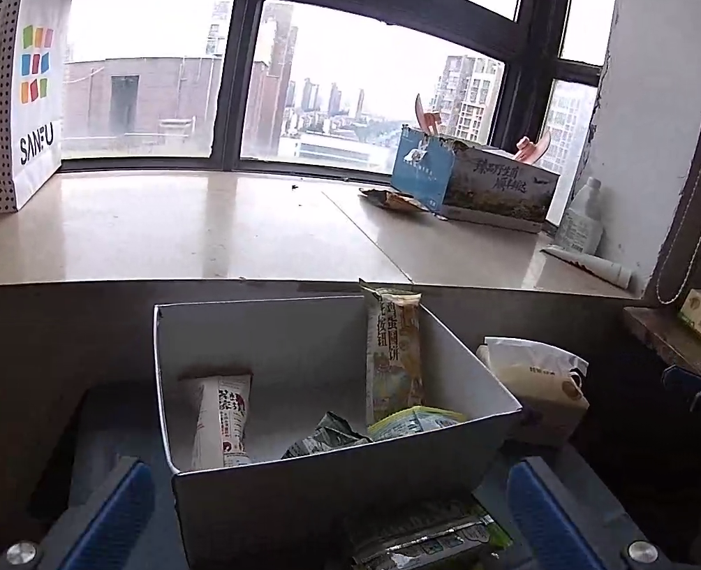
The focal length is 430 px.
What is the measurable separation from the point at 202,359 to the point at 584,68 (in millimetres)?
1062

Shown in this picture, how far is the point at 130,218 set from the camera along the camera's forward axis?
54.8cm

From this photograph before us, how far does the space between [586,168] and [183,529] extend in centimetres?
99.7

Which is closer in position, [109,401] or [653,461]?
[109,401]

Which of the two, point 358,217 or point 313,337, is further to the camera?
point 358,217

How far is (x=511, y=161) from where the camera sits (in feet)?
2.728

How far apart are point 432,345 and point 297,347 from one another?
147mm

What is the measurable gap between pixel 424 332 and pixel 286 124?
670 millimetres

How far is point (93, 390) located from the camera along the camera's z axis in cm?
41.3

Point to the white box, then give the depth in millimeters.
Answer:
(343, 481), 280 millimeters

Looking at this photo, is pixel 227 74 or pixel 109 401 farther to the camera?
pixel 227 74

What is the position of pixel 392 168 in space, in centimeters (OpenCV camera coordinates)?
(10.3, -28.4, 101.6)

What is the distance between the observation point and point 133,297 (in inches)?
15.69

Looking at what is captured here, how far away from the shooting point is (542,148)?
88.1 cm

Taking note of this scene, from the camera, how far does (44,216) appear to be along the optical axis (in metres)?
0.513

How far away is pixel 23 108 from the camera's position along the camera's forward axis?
0.507 m

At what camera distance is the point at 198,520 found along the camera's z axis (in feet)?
0.788

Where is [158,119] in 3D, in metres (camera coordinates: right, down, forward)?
(-0.414, -0.376, 0.833)
